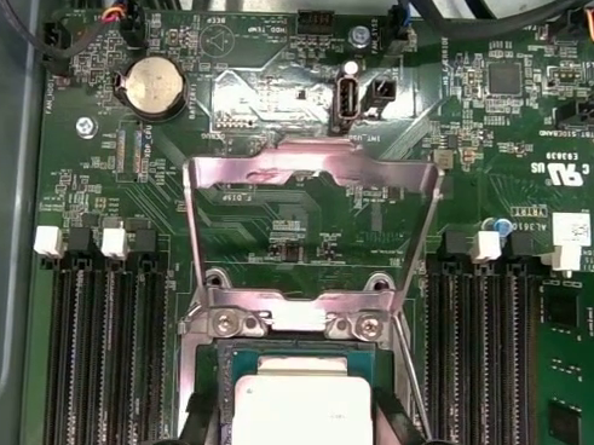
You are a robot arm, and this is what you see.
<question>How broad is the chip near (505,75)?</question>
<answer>1.1 cm</answer>
